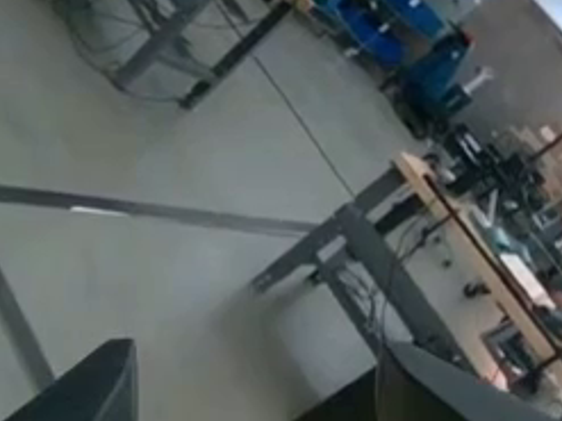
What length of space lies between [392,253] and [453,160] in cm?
50.7

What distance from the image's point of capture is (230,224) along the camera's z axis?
3.40 m

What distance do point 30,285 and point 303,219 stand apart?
2.20 m

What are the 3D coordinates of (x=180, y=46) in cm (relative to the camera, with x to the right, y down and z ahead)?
(-49.7, -79.8, 363.0)

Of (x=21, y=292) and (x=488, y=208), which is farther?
(x=488, y=208)

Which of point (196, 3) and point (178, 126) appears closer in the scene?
point (196, 3)

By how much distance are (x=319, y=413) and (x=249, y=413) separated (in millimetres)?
261

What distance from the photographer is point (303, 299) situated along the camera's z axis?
3456 mm

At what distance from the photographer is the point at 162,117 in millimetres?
3585

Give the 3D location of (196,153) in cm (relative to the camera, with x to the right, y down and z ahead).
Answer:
(-41.7, -27.5, 360.4)

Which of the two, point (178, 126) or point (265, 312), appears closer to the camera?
point (265, 312)

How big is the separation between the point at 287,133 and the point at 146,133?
5.715ft

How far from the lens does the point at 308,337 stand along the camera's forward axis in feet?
10.55

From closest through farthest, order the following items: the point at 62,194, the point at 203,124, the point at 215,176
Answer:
the point at 62,194
the point at 215,176
the point at 203,124

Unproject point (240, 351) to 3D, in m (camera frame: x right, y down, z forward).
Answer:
(-0.157, 0.522, 2.728)

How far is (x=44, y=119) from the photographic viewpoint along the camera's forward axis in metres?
2.73

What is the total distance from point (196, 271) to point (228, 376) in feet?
1.56

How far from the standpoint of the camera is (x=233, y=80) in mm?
4774

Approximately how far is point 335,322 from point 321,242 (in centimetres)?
58.4

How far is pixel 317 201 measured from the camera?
4514 mm

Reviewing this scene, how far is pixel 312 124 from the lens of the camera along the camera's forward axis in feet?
17.18

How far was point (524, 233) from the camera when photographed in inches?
130.57

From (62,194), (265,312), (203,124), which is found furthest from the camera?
(203,124)
